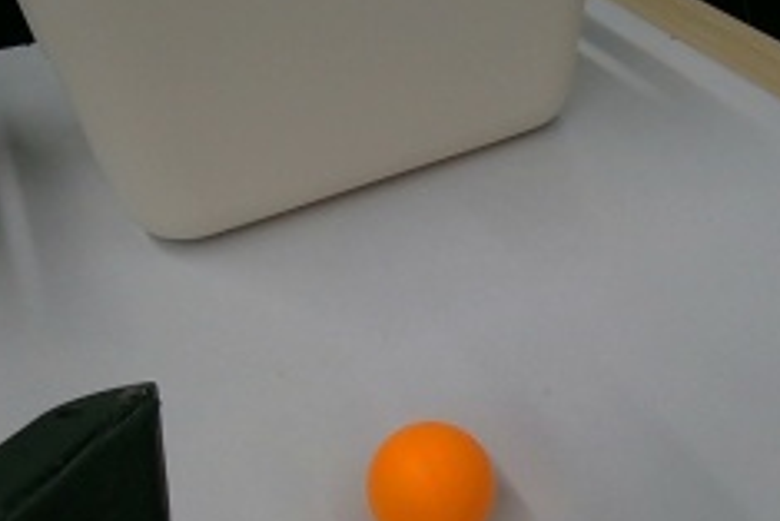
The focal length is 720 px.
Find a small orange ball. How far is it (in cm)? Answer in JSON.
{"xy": [429, 486], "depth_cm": 21.1}
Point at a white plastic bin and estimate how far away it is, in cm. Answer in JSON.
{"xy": [307, 71], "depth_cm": 29.7}
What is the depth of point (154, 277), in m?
0.33
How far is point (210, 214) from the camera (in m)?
0.32
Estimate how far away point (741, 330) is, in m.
0.29
